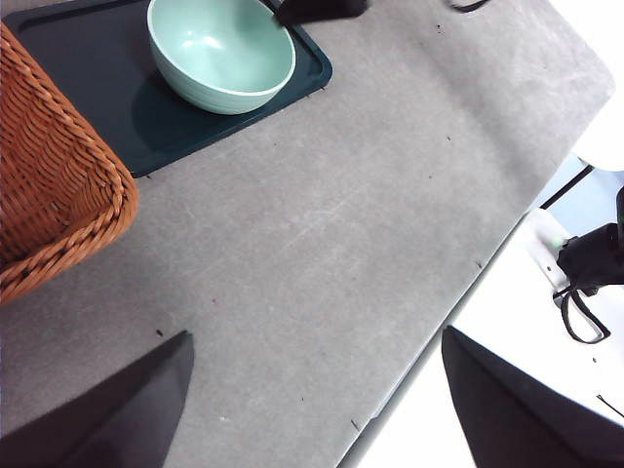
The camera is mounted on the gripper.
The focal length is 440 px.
[request] The surface at x=82, y=128 is how far from the surface at x=444, y=442 in centimetres? A rough figure will do.
[reply] 35 cm
[request] Please identify which of the surface at x=606, y=264 and the surface at x=167, y=27 is nearest the camera.
[reply] the surface at x=167, y=27
[request] What's the distance to the surface at x=19, y=173 from the camera position in centimetres? A rough figure will do.
[reply] 30 cm
[request] How far away does the surface at x=82, y=128 sit from the point where this was shot in centimetres? A rough figure will do.
[reply] 27 cm
[request] Which one is closer to the lens, the surface at x=554, y=359 or the surface at x=444, y=442, in this image?
[reply] the surface at x=444, y=442
